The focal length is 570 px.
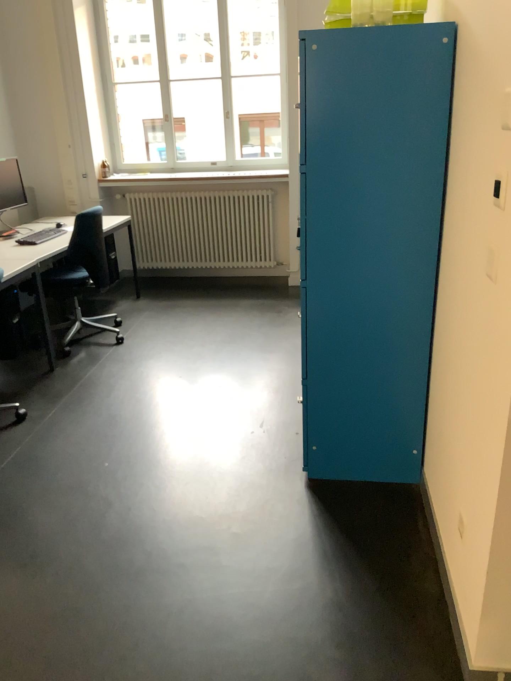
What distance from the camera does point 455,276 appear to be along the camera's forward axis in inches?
70.5

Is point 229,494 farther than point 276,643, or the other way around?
point 229,494

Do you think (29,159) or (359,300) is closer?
(359,300)

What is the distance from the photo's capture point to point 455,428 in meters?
1.76

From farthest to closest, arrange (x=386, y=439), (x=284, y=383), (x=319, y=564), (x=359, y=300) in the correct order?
(x=284, y=383) > (x=386, y=439) > (x=359, y=300) > (x=319, y=564)

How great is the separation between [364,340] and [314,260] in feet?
1.24

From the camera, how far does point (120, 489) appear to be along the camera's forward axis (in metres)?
2.46

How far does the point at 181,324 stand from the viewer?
4.41 metres

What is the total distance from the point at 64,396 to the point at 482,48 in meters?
2.77

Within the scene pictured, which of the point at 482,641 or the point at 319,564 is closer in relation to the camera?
the point at 482,641

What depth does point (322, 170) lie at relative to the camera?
2.01 m

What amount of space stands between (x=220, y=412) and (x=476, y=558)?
5.86ft

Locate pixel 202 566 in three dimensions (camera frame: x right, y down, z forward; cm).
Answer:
(-19, 83, 202)

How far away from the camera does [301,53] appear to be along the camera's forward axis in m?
1.90

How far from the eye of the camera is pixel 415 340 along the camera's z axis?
7.23 ft

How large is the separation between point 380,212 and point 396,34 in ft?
1.87

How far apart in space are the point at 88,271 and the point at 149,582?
10.4 feet

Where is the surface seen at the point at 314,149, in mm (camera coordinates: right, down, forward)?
(208, -643, 1983)

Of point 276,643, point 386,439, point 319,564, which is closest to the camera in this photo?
point 276,643

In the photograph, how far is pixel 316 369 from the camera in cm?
229

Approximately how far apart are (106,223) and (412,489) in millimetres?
3255

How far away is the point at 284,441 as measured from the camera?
2807mm

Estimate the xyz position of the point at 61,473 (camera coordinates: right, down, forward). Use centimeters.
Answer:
(-88, 64, 259)
